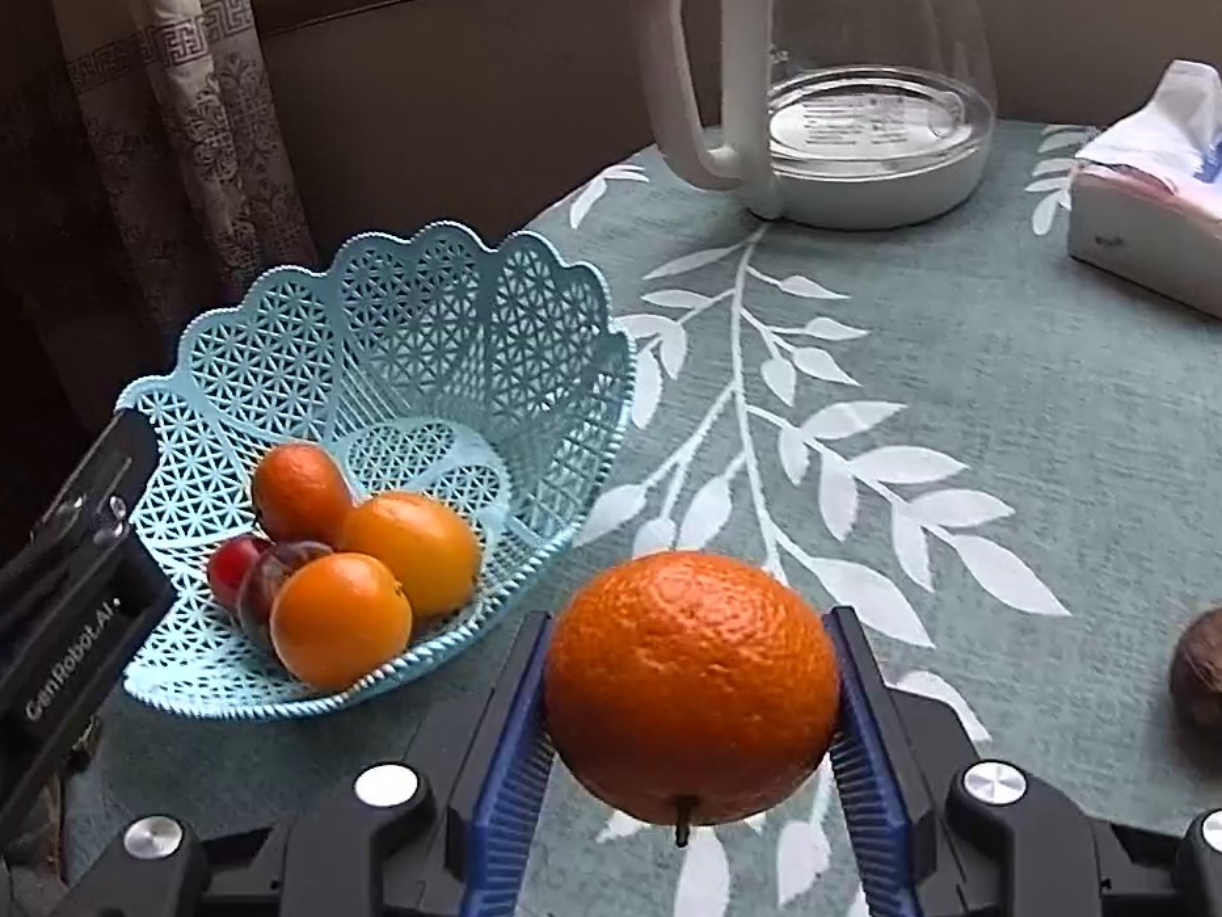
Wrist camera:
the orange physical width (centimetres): 3.8
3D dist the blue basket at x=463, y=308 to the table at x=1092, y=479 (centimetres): 24.8
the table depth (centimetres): 24.9
